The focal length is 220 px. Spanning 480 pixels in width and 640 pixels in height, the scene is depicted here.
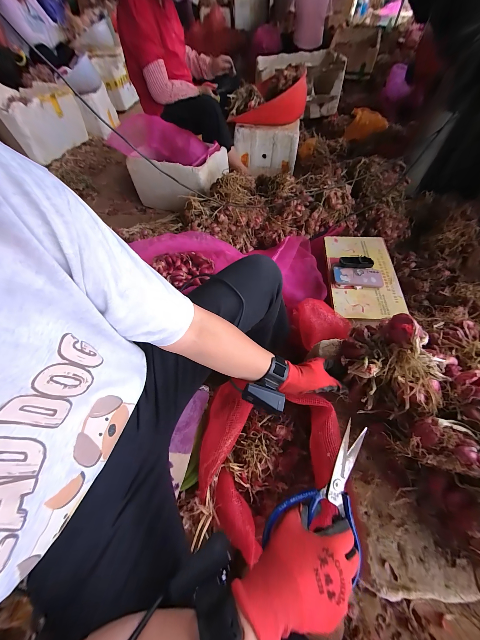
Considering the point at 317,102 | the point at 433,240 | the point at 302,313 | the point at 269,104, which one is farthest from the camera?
the point at 317,102

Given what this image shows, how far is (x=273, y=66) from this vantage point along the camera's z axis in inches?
51.52

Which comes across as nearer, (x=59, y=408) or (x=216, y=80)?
(x=59, y=408)

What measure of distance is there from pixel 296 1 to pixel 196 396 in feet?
8.698

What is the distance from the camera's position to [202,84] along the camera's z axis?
1.181 metres

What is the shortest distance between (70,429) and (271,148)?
1.582m

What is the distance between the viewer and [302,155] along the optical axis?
1.474 meters

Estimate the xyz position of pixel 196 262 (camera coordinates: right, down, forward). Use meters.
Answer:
(-0.128, -0.170, 0.664)

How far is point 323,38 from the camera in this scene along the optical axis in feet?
5.696

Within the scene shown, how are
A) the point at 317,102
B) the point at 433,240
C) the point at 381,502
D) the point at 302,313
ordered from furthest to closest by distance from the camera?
the point at 317,102 → the point at 433,240 → the point at 302,313 → the point at 381,502

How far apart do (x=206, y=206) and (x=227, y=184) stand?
135 millimetres

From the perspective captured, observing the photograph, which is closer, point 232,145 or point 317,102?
point 232,145

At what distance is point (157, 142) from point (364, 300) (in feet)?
4.228

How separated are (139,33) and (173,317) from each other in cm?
133.7

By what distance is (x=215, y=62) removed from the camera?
45.01 inches

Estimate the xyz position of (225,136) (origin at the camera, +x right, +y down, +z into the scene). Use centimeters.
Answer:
(-7.7, -96.1, 117.7)

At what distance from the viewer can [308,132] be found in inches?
65.78

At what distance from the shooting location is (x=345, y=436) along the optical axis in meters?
0.315

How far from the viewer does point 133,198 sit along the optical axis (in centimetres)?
150.8

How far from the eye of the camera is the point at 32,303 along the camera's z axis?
0.171m

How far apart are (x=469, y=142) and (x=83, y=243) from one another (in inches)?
63.15

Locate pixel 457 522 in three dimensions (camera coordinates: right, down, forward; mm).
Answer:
(306, 286, 317)
